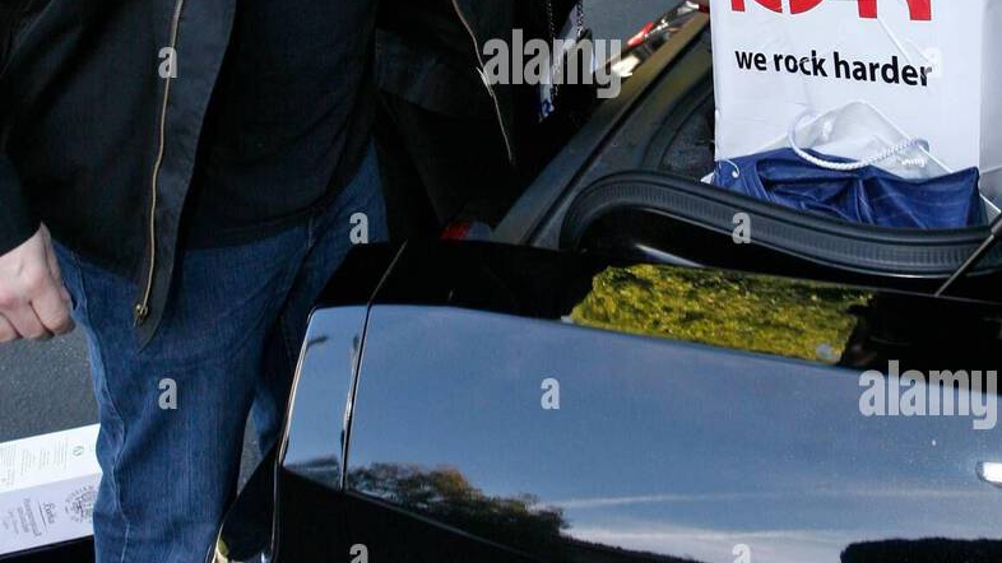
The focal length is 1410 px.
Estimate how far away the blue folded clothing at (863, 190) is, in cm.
166.1
